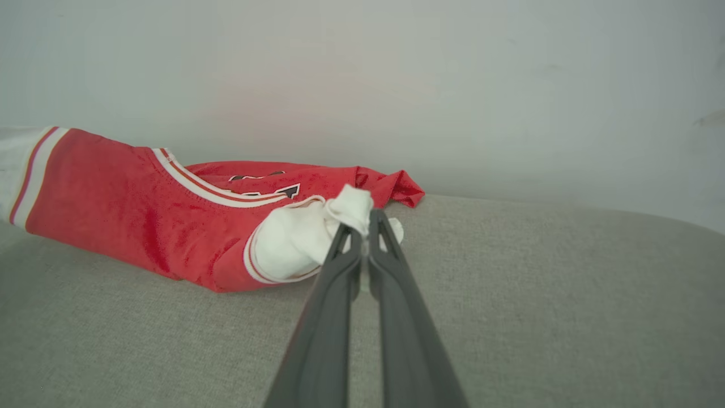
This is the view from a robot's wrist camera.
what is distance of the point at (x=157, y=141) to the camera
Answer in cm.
~48.9 cm
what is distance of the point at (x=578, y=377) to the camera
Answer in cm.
~18.0 cm
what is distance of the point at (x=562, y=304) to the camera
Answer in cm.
~21.5 cm
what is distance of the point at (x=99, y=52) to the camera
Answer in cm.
~36.8 cm
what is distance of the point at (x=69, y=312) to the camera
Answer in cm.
~22.2 cm
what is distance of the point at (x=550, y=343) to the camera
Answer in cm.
~19.5 cm
